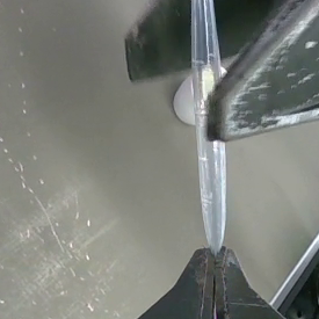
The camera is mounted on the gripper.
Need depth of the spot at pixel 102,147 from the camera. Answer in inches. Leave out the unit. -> 13
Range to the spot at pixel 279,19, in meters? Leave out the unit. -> 0.10
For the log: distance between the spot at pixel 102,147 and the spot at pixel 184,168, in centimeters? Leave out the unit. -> 7
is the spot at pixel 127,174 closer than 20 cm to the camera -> no
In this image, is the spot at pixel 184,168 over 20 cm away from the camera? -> yes
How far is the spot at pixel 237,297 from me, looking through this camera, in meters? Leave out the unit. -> 0.10
